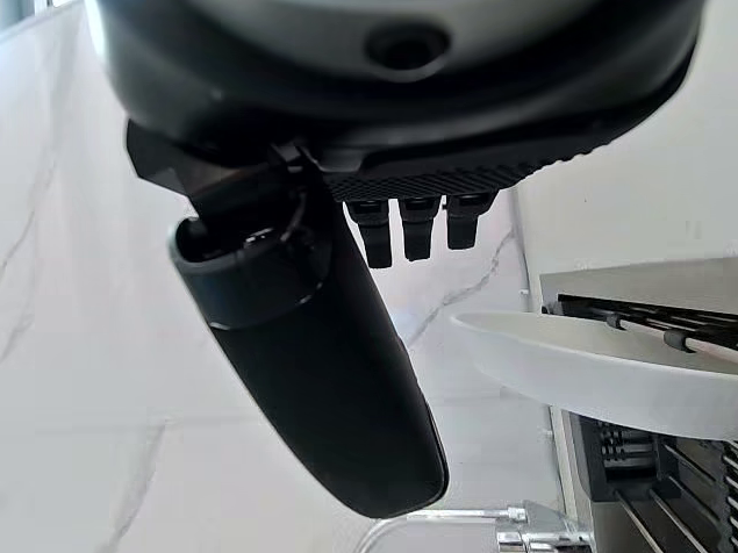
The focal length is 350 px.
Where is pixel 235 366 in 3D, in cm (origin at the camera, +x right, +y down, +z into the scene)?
(-2.5, 1.7, 6.4)

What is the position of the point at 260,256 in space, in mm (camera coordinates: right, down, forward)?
(-17, -3, 54)

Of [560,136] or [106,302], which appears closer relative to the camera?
[560,136]

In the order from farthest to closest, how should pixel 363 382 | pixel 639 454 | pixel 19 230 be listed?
pixel 19 230 → pixel 639 454 → pixel 363 382

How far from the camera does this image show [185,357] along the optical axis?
23.41 inches

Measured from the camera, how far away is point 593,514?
1.104 feet

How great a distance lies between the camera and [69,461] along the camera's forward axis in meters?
0.65

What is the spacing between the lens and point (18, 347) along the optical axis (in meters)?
0.69

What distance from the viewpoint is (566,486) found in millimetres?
462

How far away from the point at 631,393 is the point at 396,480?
0.10 meters

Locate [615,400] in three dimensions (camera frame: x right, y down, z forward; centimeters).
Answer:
(9.3, 4.7, 13.0)

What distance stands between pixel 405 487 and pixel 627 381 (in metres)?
0.10

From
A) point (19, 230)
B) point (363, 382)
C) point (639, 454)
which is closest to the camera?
point (363, 382)

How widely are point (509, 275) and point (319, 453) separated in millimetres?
469

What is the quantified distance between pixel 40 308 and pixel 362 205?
0.85 meters

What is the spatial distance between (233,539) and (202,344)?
33.2 centimetres

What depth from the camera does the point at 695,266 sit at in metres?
0.19

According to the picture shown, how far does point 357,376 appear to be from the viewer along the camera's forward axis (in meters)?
0.07

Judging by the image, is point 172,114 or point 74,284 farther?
point 74,284

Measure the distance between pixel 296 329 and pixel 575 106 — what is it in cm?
5.3

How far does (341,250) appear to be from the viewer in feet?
0.20

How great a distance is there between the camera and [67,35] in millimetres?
663

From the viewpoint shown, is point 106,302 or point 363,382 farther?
point 106,302
